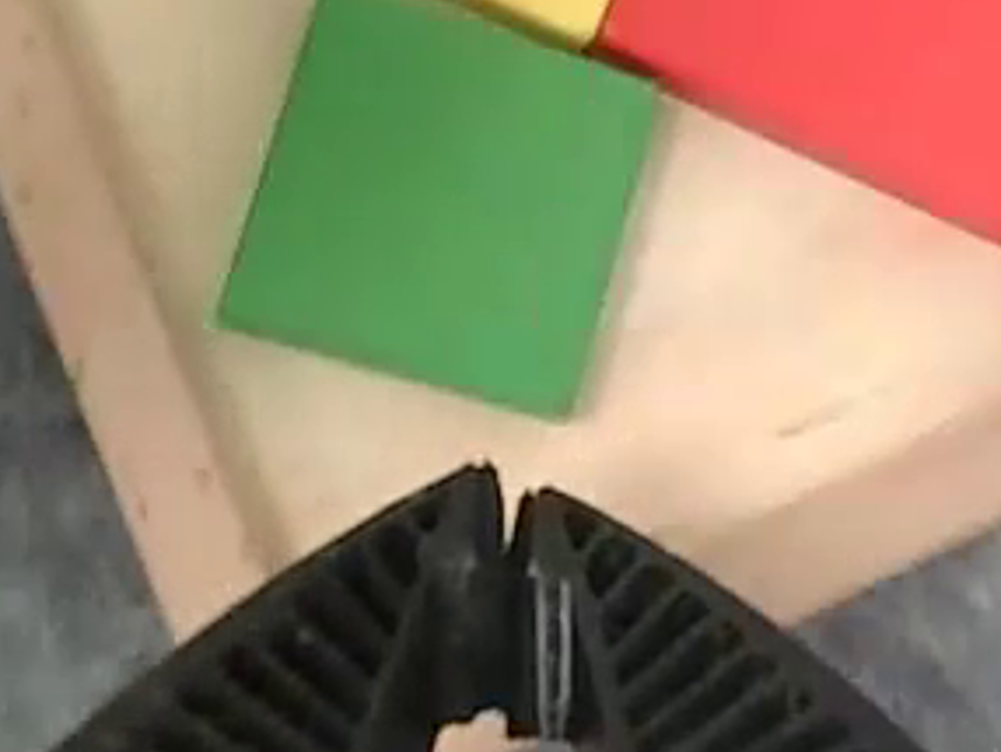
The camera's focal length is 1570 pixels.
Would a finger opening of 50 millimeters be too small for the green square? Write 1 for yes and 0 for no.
0
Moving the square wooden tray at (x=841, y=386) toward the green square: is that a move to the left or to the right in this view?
left
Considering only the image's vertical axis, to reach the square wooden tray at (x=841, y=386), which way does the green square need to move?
down
